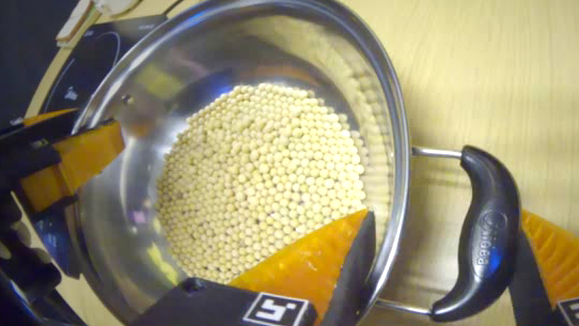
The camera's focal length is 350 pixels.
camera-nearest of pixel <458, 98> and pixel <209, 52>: pixel <458, 98>
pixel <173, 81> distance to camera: 270 mm
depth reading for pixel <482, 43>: 202 mm
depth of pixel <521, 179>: 161 mm
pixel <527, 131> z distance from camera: 167 mm
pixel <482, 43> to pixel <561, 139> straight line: 103 mm
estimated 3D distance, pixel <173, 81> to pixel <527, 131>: 268 mm
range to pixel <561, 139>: 154 mm
